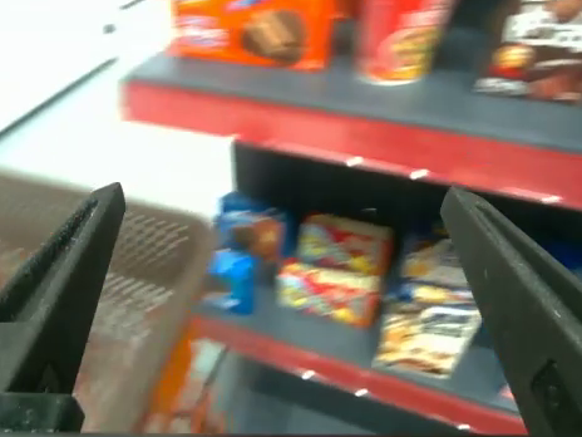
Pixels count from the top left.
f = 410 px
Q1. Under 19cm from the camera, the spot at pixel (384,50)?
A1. No

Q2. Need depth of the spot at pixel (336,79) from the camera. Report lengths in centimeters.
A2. Close to 41.9cm.

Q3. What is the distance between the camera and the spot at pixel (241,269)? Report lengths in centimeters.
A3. Approximately 61.6cm.

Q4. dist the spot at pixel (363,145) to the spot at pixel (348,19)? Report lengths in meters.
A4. 0.257m

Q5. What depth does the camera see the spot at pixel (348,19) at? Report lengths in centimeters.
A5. Its depth is about 54.9cm.

